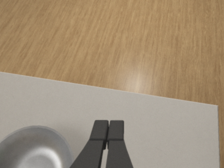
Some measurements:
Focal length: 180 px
The spot at pixel <174, 111> has a depth from the camera of 1 foot.
distance from the spot at pixel <58, 10> to the spot at pixel <138, 72> is roughly 3 feet
The z-distance from the camera to the spot at pixel <223, 43> is 4 feet.
The distance from the camera to the spot at pixel <161, 13> comes out to 5 feet.
In the depth comparison of the spot at pixel <45, 24> and the spot at pixel <96, 105>, the closer one is the spot at pixel <96, 105>.
Of the two, the spot at pixel <138, 72> and the spot at pixel <58, 10>, the farther is the spot at pixel <58, 10>.
The Euclidean distance from the spot at pixel <96, 105> to the spot at pixel <161, 13> measures 5 feet.
